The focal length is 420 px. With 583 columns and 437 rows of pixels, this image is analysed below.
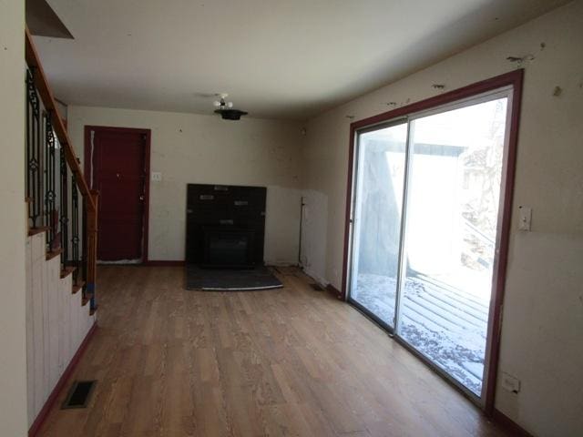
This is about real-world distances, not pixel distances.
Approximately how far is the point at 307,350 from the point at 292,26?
2424mm

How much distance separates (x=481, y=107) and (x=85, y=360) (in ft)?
10.9

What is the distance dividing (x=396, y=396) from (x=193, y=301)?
2602 mm

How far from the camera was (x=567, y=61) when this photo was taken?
210cm

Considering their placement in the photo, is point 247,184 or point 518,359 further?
point 247,184

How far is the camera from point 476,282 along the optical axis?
294 cm

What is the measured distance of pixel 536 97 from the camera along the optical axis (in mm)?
2281

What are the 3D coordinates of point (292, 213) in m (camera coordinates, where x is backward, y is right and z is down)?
(-6.81, 0.02, -0.08)

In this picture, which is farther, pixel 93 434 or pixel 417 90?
pixel 417 90

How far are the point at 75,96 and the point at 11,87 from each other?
195 inches

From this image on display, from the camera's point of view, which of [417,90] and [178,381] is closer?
[178,381]

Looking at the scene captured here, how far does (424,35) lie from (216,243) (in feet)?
14.0

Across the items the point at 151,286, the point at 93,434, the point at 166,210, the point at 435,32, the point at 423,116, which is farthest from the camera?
the point at 166,210

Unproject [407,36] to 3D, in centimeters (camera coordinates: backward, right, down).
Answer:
(-269, 75, -117)

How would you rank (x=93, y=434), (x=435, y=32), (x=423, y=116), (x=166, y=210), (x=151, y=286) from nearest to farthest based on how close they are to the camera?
(x=93, y=434), (x=435, y=32), (x=423, y=116), (x=151, y=286), (x=166, y=210)

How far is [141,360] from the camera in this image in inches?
122

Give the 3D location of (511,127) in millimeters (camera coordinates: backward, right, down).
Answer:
(-2443, 1285, -529)

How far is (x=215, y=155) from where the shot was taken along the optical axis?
21.2 feet

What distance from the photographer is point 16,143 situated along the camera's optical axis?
0.98 metres

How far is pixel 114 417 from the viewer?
7.69 ft

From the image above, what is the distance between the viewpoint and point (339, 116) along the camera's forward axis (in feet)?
17.0

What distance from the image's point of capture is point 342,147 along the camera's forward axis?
5055 mm

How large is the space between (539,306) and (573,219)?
0.50 m
